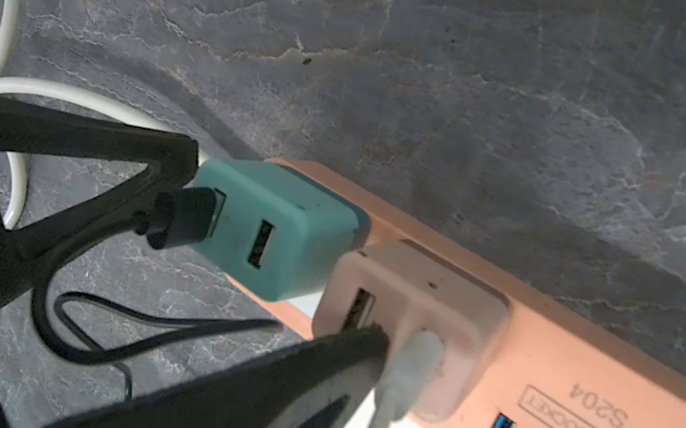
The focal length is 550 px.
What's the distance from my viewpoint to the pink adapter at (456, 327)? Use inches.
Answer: 5.0 inches
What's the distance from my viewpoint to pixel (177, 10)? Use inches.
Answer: 10.1 inches
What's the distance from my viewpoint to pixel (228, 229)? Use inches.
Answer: 5.9 inches
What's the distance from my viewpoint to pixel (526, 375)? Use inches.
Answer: 6.4 inches
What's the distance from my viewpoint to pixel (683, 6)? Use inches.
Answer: 6.8 inches
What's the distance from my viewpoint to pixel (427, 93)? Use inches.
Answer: 8.1 inches
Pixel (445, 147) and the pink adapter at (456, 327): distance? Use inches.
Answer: 3.5 inches
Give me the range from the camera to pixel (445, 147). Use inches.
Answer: 8.0 inches
